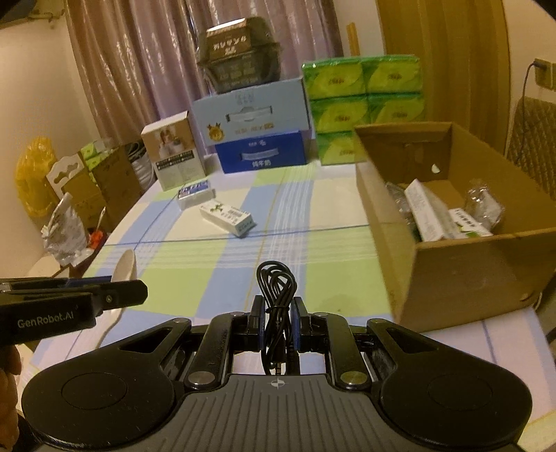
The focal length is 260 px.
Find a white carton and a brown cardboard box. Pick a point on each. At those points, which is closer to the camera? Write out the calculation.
White carton: pixel (230, 218), depth ≈ 46.2 cm
Brown cardboard box: pixel (444, 283), depth ≈ 19.3 cm
Compare the depths: 19.3 < 46.2
Closer: brown cardboard box
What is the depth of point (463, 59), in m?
0.511
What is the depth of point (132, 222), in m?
0.602
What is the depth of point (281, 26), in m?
1.138
